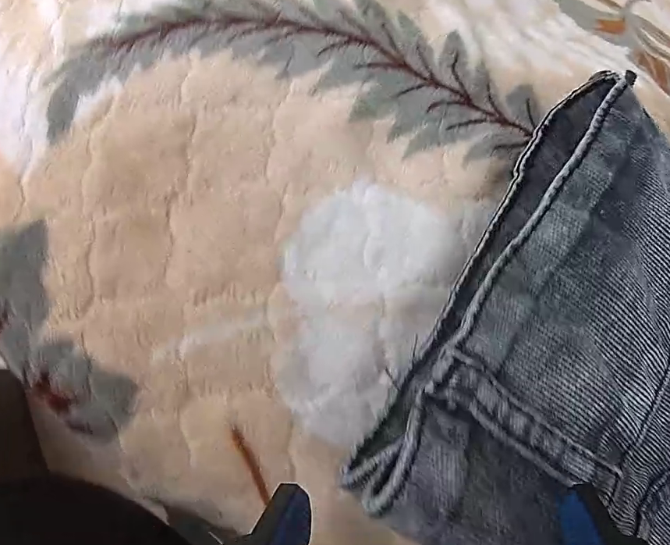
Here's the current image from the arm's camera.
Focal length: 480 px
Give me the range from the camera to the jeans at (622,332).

11.9cm

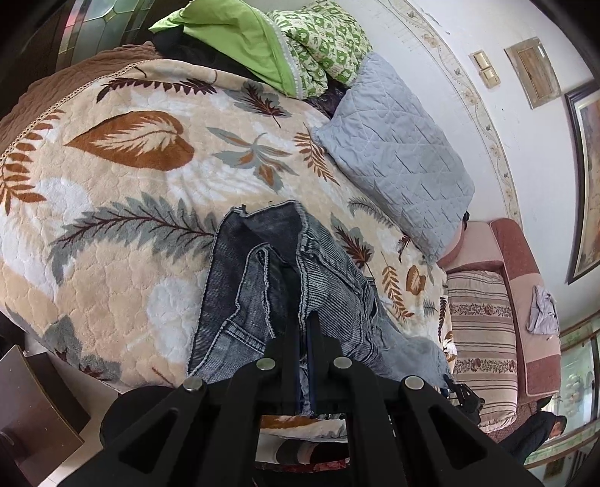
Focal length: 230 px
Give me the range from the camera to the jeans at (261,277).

23.1cm

